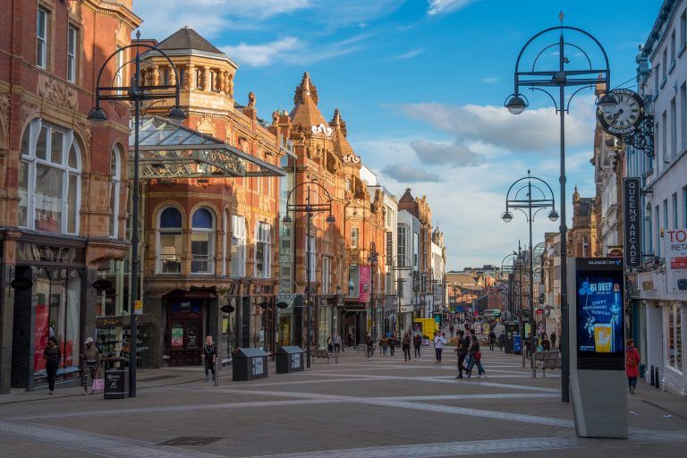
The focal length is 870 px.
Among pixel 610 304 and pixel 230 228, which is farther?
pixel 230 228

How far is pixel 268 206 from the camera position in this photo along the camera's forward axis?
50156 millimetres

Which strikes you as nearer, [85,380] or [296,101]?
[85,380]

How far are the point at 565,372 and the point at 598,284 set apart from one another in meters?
7.11

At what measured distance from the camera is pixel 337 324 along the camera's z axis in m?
69.1

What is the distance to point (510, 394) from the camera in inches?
974

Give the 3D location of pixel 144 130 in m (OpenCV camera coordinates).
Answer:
(-8.09, -4.02, 35.53)

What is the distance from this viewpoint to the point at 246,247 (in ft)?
151

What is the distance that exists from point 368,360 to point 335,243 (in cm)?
2013

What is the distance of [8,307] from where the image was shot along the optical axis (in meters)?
23.3

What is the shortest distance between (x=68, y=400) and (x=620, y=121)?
19.8m

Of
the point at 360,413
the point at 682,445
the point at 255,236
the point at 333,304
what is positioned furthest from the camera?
the point at 333,304

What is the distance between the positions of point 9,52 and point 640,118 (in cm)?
1999

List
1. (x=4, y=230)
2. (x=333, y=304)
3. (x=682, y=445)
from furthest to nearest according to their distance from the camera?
(x=333, y=304), (x=4, y=230), (x=682, y=445)

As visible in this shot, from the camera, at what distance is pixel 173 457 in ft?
44.0

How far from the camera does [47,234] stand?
2545 centimetres

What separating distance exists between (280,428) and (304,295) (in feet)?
133

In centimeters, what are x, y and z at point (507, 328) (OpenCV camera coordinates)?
(1259, 765, 6706)

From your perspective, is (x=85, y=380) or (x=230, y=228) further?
(x=230, y=228)

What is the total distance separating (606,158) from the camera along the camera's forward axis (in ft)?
177

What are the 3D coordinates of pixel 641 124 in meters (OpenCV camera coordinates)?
(10.34, -3.61, 30.31)

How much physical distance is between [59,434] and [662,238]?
20.9 metres

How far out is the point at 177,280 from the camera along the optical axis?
3900cm
